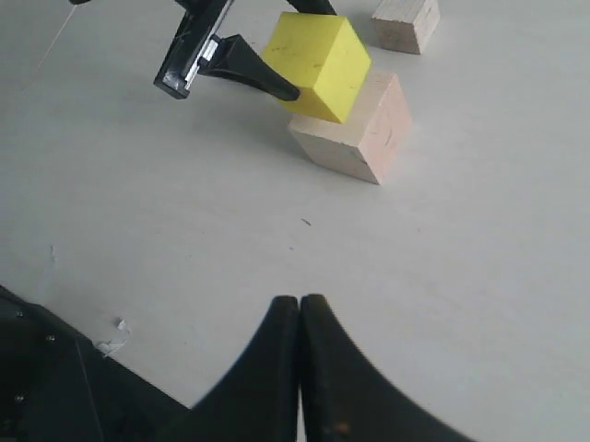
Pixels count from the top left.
Operator: How far are point column 323, row 135 and point column 138, row 180 from each other?
A) 0.305 m B) 0.183 m C) 0.506 m D) 0.841 m
Robot: A
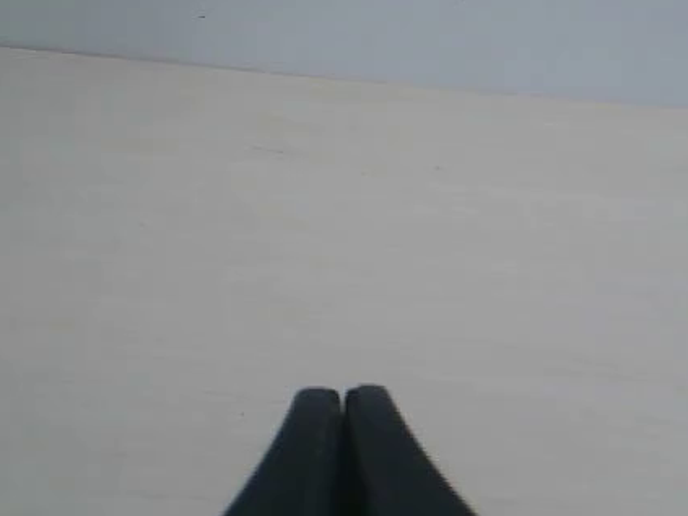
Operator: How far are point column 456, row 139 and point column 114, row 295 from each other?
A) 0.450 m B) 0.302 m
Robot: B
